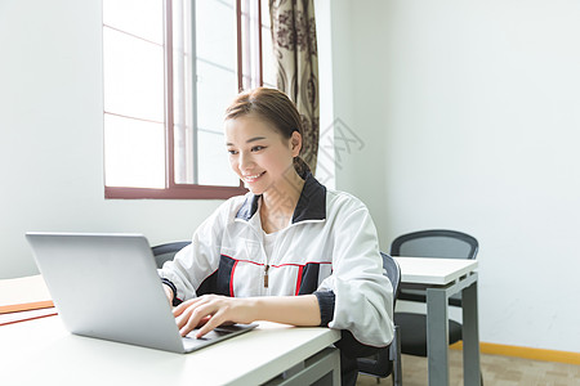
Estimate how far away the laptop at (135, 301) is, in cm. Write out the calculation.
Edge pixels: (46, 286), (256, 324)
Actual size ≈ 32.6 cm
Apparent size = √((256 - 46)² + (324 - 286)²) = 213 px
Focal length ≈ 470 px
Depth = focal length · actual size / apparent size = 470 · 32.6 / 213 = 71.9 cm
